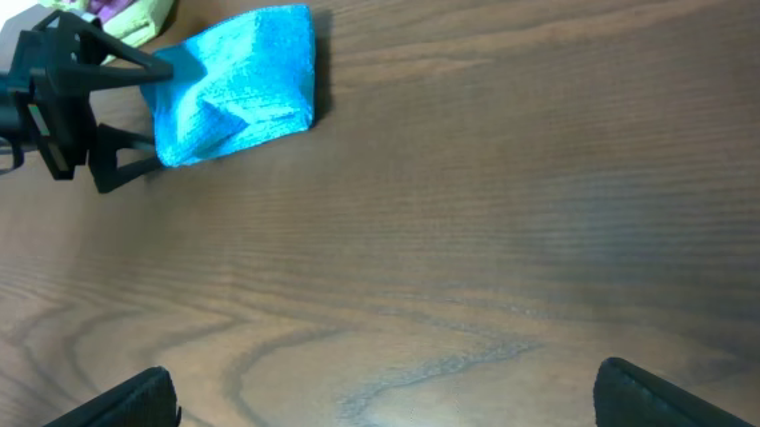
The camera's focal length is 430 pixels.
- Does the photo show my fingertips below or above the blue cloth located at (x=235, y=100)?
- Below
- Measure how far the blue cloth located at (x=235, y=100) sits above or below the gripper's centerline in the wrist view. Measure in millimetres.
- 31 mm up
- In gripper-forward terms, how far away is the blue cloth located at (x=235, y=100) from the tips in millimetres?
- Roughly 261 mm
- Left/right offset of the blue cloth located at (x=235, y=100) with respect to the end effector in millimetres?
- 105 mm to the left
